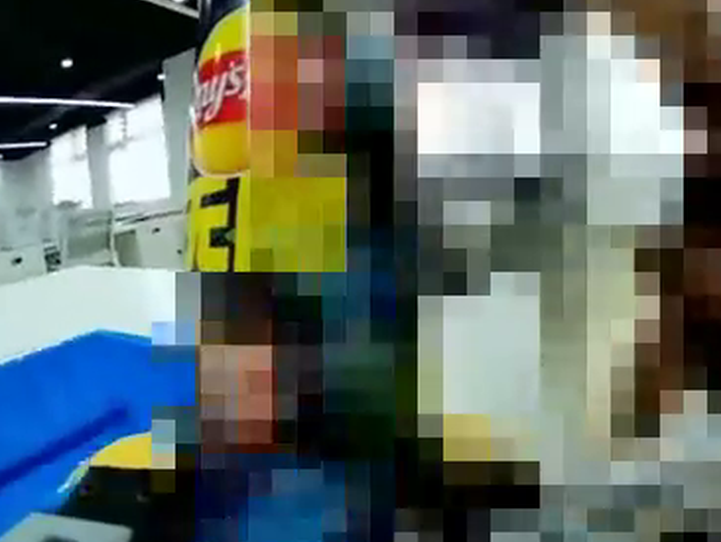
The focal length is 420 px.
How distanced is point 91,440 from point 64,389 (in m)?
0.042

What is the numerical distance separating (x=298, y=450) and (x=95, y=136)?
5919 mm

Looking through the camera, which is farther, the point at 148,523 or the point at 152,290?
the point at 152,290

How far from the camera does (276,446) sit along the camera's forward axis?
0.086 m

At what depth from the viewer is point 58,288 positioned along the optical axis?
2.408 feet

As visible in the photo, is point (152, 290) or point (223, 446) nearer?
point (223, 446)

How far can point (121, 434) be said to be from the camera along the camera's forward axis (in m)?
0.248

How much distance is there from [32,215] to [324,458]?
8.902 feet

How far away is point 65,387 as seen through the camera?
0.776 ft

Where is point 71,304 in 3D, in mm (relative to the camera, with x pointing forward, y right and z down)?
(609, -508, 72)

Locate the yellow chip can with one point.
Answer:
(223, 87)

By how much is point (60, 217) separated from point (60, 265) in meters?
0.303

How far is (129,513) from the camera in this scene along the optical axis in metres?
0.058

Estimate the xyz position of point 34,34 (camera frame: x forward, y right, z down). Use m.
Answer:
(2.432, -2.922, -2.120)

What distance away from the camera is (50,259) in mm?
2066

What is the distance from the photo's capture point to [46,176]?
4473mm

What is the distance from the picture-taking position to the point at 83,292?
68.9 centimetres

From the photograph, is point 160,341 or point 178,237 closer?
point 160,341
